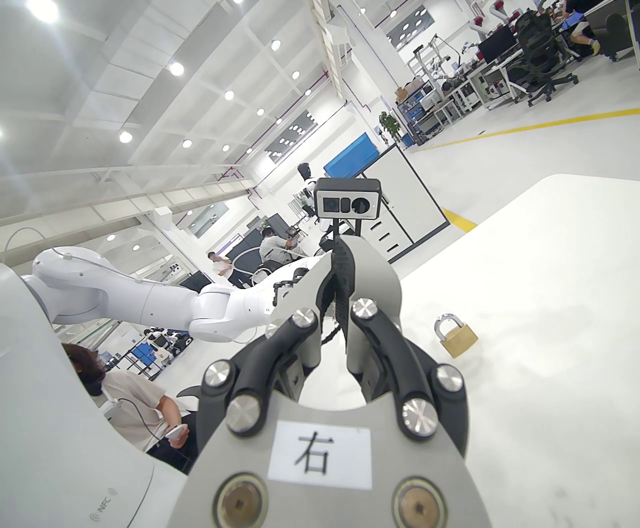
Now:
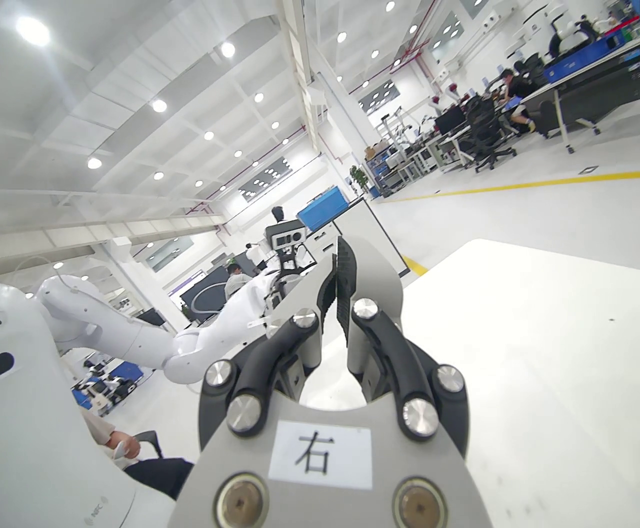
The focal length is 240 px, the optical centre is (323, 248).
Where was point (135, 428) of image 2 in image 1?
[191, 377]
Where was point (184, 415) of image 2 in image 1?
hidden
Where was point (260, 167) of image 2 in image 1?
[284, 124]
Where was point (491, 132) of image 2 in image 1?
[548, 55]
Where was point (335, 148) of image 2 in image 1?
[362, 94]
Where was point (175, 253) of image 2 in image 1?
[213, 219]
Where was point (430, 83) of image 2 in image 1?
[470, 5]
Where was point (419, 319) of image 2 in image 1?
[480, 282]
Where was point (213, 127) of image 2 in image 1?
[233, 85]
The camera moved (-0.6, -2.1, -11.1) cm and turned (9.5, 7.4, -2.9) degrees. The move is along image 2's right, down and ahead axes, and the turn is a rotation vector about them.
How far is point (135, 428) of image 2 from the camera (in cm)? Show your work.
In image 1: (191, 377)
Lens distortion: too large to triangulate
Depth: about 304.3 cm
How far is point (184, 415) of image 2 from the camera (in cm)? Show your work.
In image 1: hidden, so can't triangulate
Depth: about 267.8 cm
